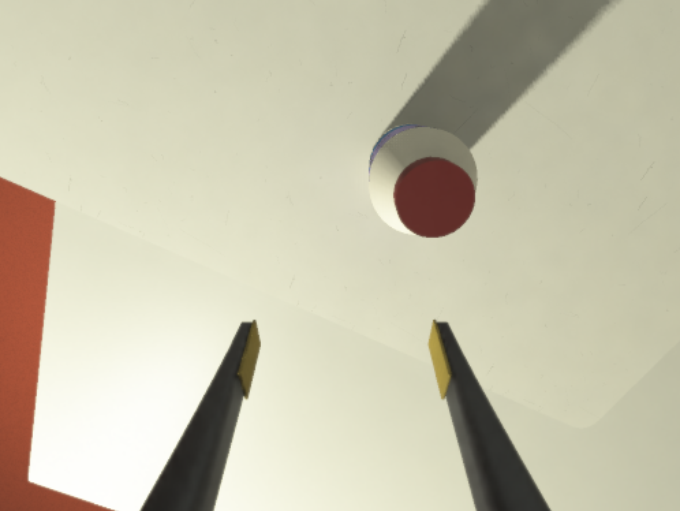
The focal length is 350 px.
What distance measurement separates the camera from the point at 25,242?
1.076 metres

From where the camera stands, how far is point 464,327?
0.928 feet

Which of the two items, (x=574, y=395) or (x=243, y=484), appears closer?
(x=574, y=395)

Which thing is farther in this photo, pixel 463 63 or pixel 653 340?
pixel 653 340

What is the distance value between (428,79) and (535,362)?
0.770 feet

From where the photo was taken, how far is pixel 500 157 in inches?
9.21

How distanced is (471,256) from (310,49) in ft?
0.582

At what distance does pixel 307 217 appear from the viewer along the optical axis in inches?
10.22

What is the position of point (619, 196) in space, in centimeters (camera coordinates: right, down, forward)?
(18.8, -4.0, 23.7)

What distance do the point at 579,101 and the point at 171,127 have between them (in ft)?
0.873

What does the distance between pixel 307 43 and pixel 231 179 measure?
0.103m

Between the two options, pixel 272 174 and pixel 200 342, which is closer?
pixel 272 174

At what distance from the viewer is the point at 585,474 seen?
333 millimetres

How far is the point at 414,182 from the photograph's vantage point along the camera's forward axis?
0.436 feet

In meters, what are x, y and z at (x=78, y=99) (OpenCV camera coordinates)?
(-0.178, -0.107, 0.241)

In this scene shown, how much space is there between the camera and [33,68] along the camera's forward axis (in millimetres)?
237

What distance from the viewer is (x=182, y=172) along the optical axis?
0.835 ft

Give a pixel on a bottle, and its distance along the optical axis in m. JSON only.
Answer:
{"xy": [426, 185], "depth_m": 0.133}
